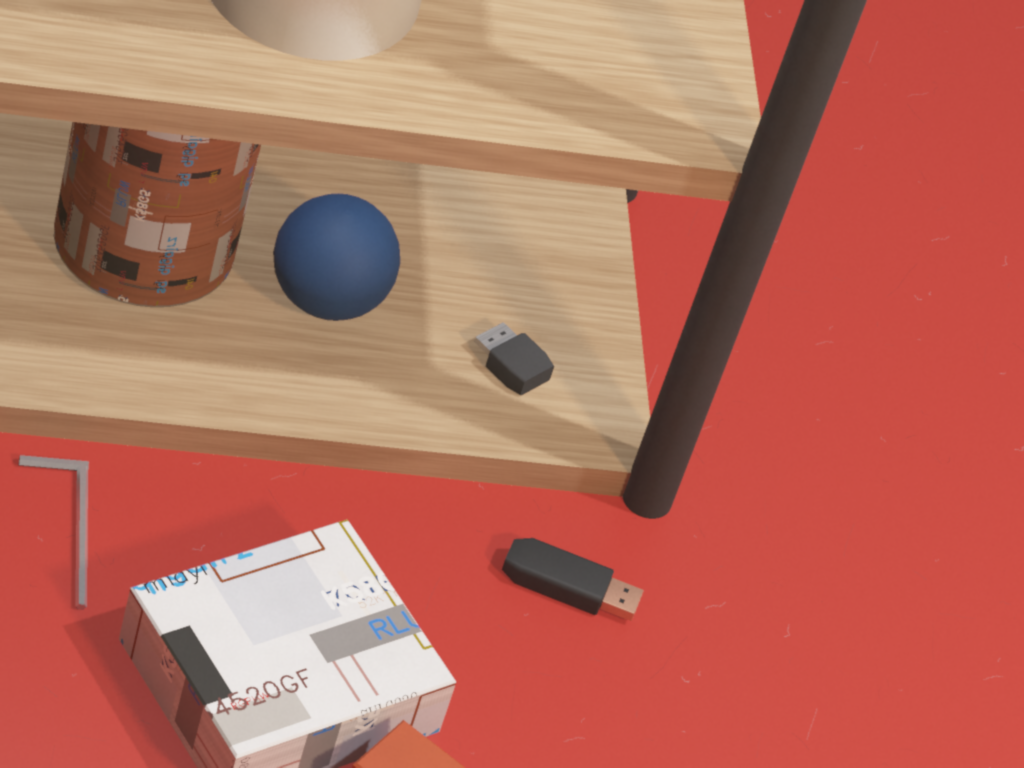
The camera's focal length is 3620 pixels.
the depth at the plug at <515, 359>? Report lengths in metres. Round it.

1.3 m

Can you tell if the hex key at <80, 515> is more than 0.6 m away from the camera?

yes

distance from camera to the box at <285, 655>? Report lengths in metres. Round it.

1.2 m

How far away does the ball at <336, 257> sit from the point where this was shot? Report lengths in metres. Round it.

1.3 m

Pixel <758, 51> and pixel <373, 718>: which of them is farther from the lens?

pixel <758, 51>

Estimate depth: pixel <937, 306>. Report lengths in metres. Round it.

1.4 m

I'd like the distance from the camera to pixel <251, 219>. Report lengths in metres. Round it.

1.3 m

What's the straight distance from the hex key at <80, 515> over to the box at <285, 655>? Report lengths in metres. Round it.

0.1 m

